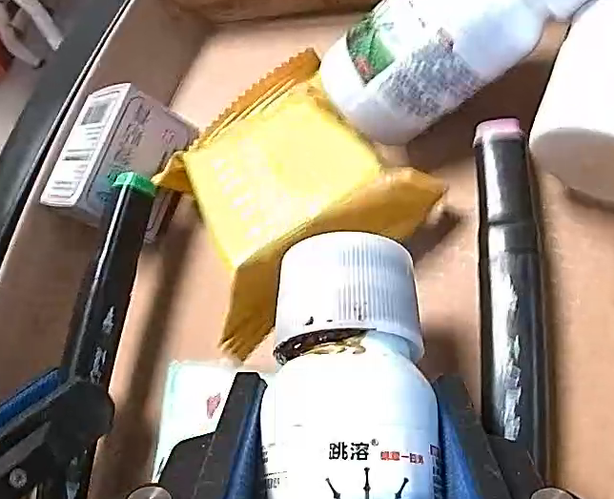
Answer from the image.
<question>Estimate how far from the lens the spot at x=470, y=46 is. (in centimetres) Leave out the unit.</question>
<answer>12.3</answer>
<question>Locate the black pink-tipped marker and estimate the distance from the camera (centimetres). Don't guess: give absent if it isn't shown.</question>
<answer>x=510, y=334, 11.4 centimeters</answer>
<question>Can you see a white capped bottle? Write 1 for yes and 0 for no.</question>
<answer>1</answer>
